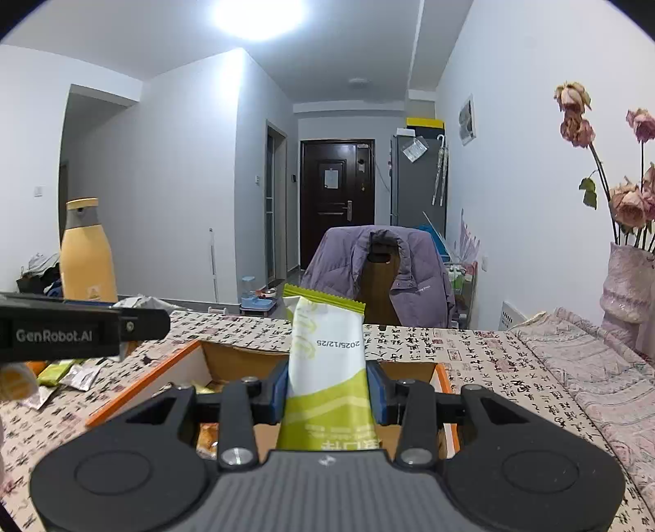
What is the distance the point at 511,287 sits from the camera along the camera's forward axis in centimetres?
130.5

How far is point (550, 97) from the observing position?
28.74 inches

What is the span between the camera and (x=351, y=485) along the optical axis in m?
0.05

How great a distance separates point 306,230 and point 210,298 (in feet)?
7.58

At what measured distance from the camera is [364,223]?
4640mm

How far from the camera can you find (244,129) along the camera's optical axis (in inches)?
102.79

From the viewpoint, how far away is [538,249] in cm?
102.3

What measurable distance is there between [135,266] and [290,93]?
3.08 metres

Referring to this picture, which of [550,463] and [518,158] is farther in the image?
[518,158]

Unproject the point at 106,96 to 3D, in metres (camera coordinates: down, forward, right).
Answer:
(-2.134, 2.055, -2.374)

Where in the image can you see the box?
(207, 440)

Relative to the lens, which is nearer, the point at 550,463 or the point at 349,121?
the point at 550,463

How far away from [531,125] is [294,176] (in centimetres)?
389.2

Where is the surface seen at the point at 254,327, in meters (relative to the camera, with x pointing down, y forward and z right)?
(0.068, 0.644, -0.160)

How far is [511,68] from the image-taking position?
38.20 inches

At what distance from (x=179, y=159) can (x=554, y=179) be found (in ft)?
9.95

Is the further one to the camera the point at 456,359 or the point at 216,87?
the point at 216,87

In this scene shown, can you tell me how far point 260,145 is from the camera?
3.06 metres
